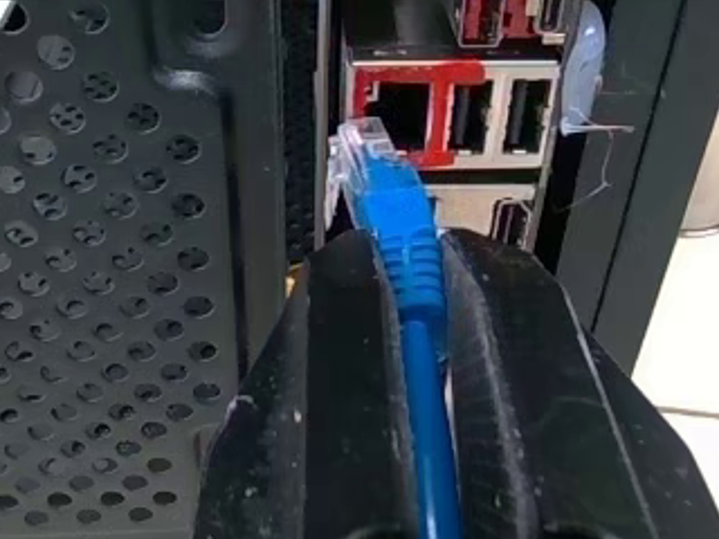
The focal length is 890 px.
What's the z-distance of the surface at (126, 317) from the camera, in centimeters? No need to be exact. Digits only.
15
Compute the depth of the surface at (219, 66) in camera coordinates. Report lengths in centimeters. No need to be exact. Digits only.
12
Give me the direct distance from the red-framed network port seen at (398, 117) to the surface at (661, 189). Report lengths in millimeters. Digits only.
47
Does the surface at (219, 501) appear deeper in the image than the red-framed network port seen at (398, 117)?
No.
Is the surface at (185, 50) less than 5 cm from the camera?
No.
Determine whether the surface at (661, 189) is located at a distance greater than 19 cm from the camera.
No.
